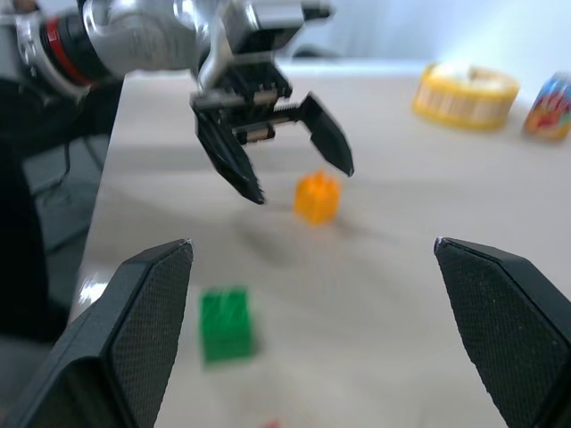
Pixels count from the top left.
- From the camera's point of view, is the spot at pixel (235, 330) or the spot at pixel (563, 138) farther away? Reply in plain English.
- Farther: the spot at pixel (563, 138)
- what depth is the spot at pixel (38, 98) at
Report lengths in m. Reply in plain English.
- The depth is 0.317 m.
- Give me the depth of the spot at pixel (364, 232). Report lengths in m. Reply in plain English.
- Looks like 0.323 m.
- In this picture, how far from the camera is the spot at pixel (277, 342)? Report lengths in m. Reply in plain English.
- 0.227 m from the camera.
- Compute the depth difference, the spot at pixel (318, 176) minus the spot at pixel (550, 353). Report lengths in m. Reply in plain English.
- 0.264 m.
